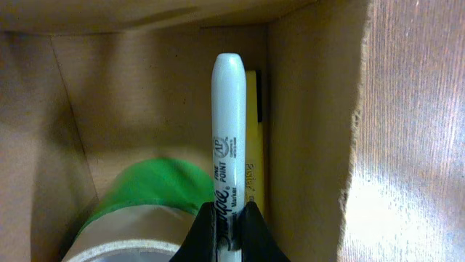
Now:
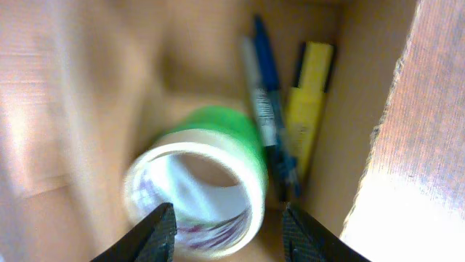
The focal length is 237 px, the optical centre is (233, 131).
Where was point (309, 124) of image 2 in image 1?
[256, 159]
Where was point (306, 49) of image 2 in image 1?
hidden
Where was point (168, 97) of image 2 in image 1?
[87, 160]
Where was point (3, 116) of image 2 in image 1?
out of view
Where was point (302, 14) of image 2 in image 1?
[224, 43]
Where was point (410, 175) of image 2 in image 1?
[363, 182]
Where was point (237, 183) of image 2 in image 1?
hidden
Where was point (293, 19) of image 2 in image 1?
[215, 49]
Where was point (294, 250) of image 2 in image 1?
on the gripper
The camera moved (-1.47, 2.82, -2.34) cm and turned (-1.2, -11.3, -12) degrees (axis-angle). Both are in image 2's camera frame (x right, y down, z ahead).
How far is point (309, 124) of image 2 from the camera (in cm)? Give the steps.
In image 1: (256, 159)
Lens distortion: small
With the camera's turn undone = (256, 159) rotated by (1.2, 11.3, 12) degrees = (298, 164)
Shift in y = 164 - 124 = 40 px
Pixels from centre = 164 - 131 = 33 px
Depth = (focal length * move down - pixels from centre * move ahead) / shift = (237 * 2.82 - 33 * (-2.34)) / 40 = (668.34 - (-77.22)) / 40 = 745.56 / 40 = 18.6 cm
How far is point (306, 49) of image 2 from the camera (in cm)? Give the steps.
In image 1: hidden, so can't triangulate
Depth by eye ~ 16.9 cm
